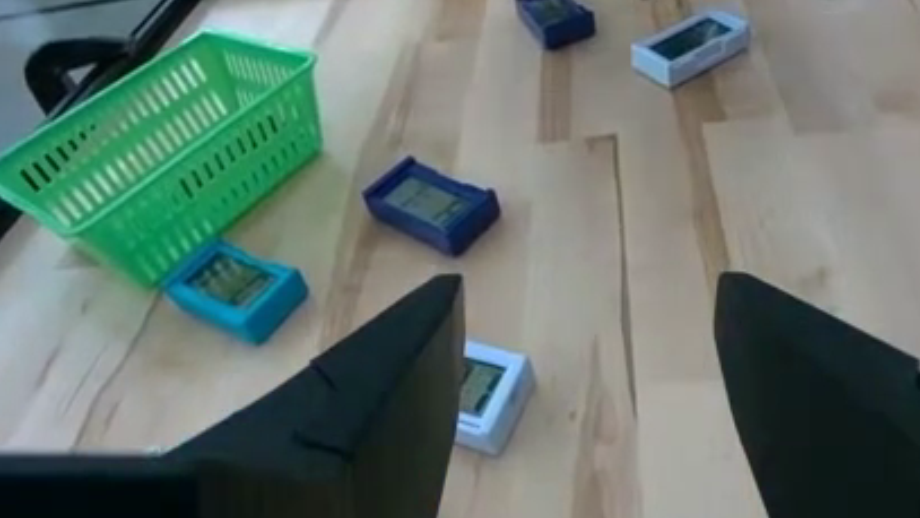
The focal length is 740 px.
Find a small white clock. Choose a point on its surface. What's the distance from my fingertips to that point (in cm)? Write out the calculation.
Where the fingertips would meet: pixel (596, 300), depth ≈ 11.0 cm
Small white clock: pixel (500, 381), depth ≈ 26.7 cm
Forward = object depth - fingertip depth = 26.7 - 11.0 = 15.7 cm
Right of the fingertips ≈ -2.0 cm
Down from the fingertips ≈ 5.7 cm
Straight-line distance = √(forward² + right² + down²) = √(15.7² + (-2.0)² + 5.7²) = 16.8 cm
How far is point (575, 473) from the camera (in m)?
0.249
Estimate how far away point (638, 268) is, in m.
0.316
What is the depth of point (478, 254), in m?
0.341
